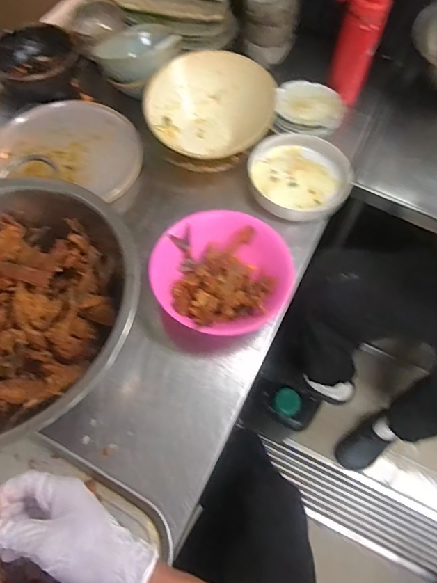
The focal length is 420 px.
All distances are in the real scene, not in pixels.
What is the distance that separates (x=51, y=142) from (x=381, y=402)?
1196 mm

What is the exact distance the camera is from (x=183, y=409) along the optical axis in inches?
24.15

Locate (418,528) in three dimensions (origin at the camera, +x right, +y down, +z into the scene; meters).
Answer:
(0.603, 0.714, 1.262)

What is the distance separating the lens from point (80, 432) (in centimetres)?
58.9

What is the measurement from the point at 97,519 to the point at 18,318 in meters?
0.276

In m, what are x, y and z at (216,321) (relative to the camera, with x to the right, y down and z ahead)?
(-0.003, 0.044, 0.618)

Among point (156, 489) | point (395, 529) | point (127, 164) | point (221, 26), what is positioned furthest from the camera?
point (395, 529)

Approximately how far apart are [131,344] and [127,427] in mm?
124

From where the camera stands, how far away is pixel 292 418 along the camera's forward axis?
1.113 meters

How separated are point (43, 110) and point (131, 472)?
0.681 meters

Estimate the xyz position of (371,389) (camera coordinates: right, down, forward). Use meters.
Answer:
(0.489, 0.312, 1.334)

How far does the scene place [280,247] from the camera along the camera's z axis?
67.8cm

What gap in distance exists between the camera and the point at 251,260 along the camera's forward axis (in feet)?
2.286

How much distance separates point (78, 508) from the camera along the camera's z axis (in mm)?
374

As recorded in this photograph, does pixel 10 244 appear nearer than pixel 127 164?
Yes

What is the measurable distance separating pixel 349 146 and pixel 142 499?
0.762m

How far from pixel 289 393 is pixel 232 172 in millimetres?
599

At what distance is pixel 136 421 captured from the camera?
607mm

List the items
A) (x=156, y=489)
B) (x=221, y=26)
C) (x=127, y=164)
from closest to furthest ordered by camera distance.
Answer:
(x=156, y=489) → (x=127, y=164) → (x=221, y=26)

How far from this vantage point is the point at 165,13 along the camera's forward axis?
0.893m

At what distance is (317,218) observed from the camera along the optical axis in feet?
2.482

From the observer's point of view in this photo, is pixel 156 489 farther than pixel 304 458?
No
